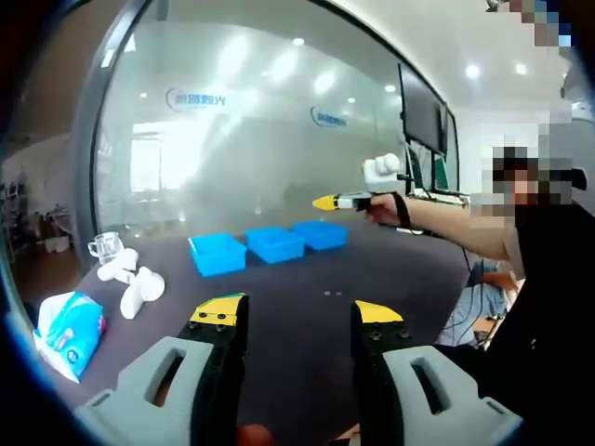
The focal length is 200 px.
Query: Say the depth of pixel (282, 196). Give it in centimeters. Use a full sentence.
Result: Pixel (282, 196) has a depth from the camera of 82.4 centimeters.
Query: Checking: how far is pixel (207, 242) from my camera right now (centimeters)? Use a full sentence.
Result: Pixel (207, 242) sits 52.3 centimeters from the camera.
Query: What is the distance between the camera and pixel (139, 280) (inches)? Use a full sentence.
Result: From the lens, pixel (139, 280) is about 10.3 inches away.
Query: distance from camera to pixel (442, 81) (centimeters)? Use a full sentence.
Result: From the lens, pixel (442, 81) is about 161.5 centimeters away.
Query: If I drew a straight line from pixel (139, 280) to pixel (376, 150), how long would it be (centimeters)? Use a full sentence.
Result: Measured point to point, pixel (139, 280) and pixel (376, 150) are 127.7 centimeters apart.
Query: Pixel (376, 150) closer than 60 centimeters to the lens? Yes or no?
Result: no
